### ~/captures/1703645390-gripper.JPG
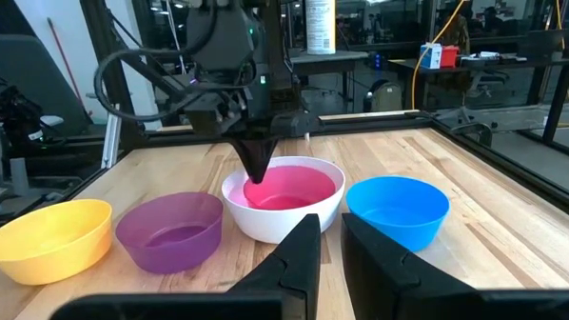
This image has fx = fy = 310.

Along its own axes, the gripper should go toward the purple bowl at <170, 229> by 188 mm to the left and 159 mm down.
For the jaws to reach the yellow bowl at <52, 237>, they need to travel 329 mm to the left, 157 mm down and 238 mm forward.
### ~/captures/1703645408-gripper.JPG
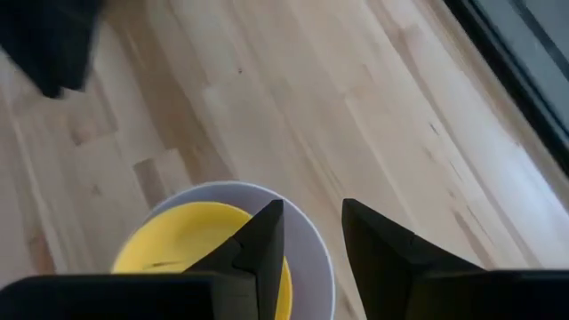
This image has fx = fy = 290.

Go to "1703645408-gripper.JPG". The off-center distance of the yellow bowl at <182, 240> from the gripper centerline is 91 mm to the left.
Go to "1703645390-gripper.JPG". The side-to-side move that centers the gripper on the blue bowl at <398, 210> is 117 mm to the right.
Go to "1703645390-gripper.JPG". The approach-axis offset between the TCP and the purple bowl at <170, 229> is 262 mm.
